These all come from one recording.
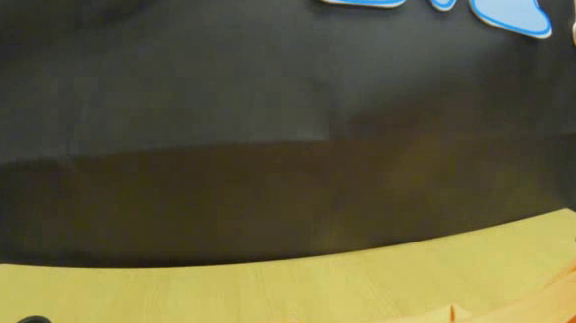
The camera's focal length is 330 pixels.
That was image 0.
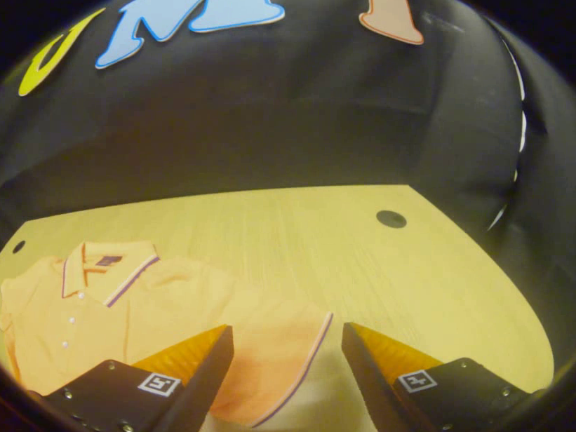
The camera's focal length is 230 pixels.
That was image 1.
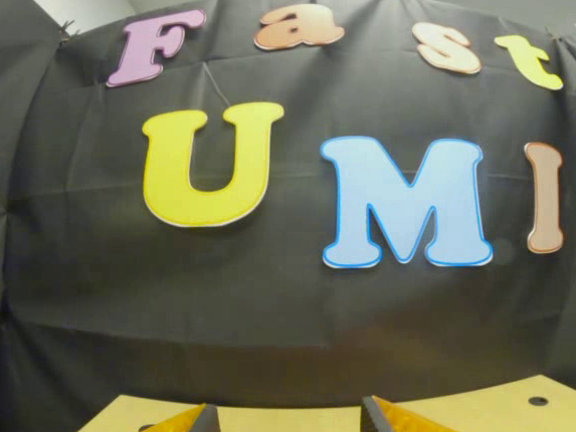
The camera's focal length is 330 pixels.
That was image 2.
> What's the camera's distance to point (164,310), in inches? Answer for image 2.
Somewhere near 26.0 inches.
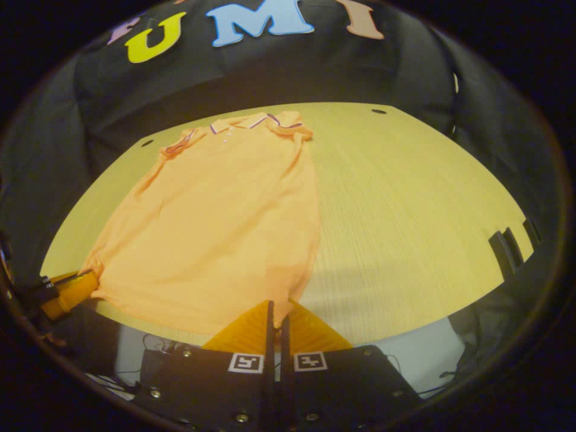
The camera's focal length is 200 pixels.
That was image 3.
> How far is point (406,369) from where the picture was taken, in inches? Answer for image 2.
24.7 inches, roughly.
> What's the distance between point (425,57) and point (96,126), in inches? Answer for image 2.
39.5 inches or so.
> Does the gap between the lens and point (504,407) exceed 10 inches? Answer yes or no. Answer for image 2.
yes
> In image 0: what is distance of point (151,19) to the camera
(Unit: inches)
That's 12.5 inches.
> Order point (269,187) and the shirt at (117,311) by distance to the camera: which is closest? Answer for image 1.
the shirt at (117,311)
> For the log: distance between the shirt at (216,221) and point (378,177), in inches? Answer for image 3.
Around 9.3 inches.
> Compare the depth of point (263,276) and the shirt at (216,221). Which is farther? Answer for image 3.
The shirt at (216,221) is more distant.
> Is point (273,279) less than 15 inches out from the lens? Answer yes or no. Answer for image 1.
yes
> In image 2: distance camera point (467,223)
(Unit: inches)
It's about 27.4 inches away.
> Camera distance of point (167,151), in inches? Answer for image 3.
Roughly 13.7 inches from the viewpoint.
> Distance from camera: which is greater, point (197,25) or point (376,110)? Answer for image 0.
Point (376,110) lies farther out.
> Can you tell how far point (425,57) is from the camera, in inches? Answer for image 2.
Roughly 32.0 inches.
